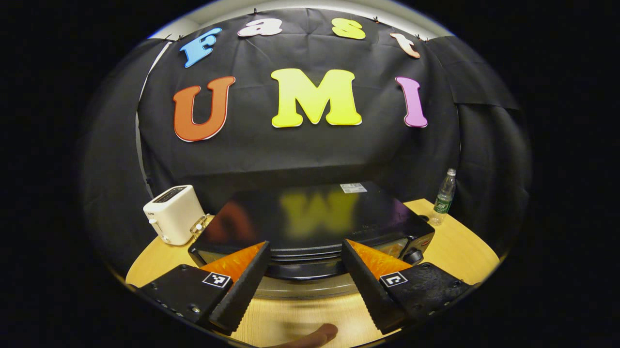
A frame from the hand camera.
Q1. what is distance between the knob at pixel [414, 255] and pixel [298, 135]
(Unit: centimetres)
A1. roughly 49.6 cm

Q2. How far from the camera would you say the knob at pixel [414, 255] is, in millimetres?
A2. roughly 144 mm

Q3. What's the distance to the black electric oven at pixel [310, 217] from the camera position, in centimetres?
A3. roughly 20.0 cm

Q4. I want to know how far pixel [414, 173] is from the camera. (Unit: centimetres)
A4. roughly 58.7 cm

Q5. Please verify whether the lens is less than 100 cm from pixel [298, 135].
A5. yes

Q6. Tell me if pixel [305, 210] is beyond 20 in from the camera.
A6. no

